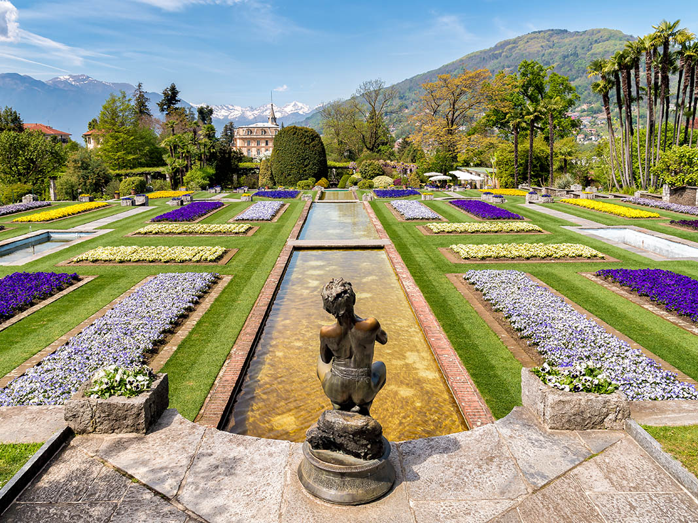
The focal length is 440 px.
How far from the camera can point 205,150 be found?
191 ft

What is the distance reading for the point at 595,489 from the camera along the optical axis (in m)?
4.87

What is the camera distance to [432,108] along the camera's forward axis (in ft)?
193

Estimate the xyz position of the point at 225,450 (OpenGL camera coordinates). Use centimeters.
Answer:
(-159, -242, -559)

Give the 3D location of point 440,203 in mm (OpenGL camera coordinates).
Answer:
(7041, 4456, -33686)

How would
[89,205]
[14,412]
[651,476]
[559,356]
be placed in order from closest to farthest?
1. [651,476]
2. [14,412]
3. [559,356]
4. [89,205]

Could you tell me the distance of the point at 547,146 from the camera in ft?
181

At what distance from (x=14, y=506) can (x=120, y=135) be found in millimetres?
67121

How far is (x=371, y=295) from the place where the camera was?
13444 mm

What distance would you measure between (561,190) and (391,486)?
40574 mm

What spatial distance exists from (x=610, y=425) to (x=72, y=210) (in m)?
32.9

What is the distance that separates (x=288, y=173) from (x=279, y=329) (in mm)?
41730

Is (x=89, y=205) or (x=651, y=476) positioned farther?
(x=89, y=205)

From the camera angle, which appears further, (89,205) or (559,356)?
(89,205)

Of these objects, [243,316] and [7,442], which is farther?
[243,316]

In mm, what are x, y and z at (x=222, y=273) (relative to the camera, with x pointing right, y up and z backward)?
(-4493, -428, -15416)

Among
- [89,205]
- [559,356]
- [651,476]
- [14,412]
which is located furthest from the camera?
[89,205]

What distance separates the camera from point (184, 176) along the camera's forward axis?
53.3 m

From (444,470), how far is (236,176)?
6490 centimetres

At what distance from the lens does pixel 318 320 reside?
37.6 ft

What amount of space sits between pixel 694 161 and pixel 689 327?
90.6ft

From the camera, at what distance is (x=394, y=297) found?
43.6ft

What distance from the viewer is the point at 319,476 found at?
4775 mm
